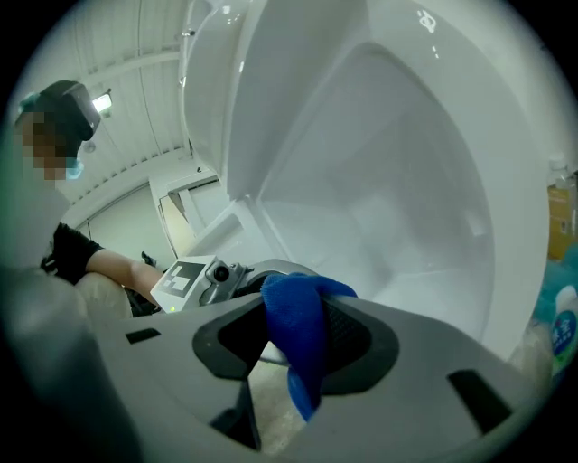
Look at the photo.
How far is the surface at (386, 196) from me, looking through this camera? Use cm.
~21.2 cm.

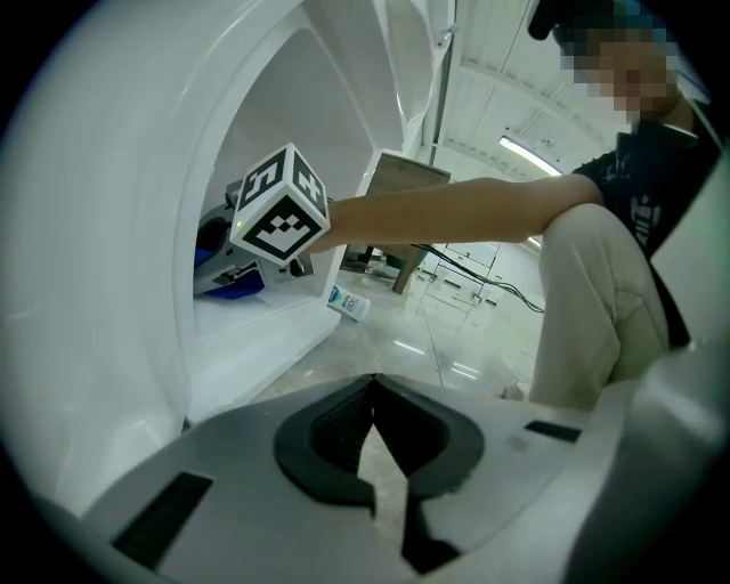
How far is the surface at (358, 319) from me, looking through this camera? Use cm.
~46.7 cm.

